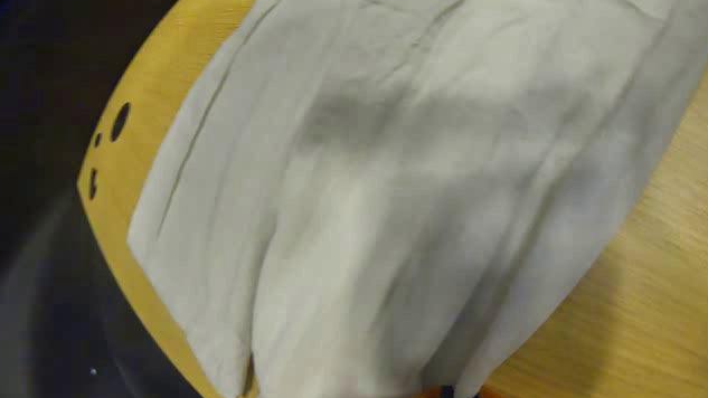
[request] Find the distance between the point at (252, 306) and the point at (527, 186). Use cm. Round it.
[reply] 16 cm
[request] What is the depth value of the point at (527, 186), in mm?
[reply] 126 mm
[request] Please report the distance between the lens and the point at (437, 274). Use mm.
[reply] 135 mm
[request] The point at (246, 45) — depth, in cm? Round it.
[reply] 25 cm
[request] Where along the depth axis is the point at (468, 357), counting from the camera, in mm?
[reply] 124 mm
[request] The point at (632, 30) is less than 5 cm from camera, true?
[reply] no
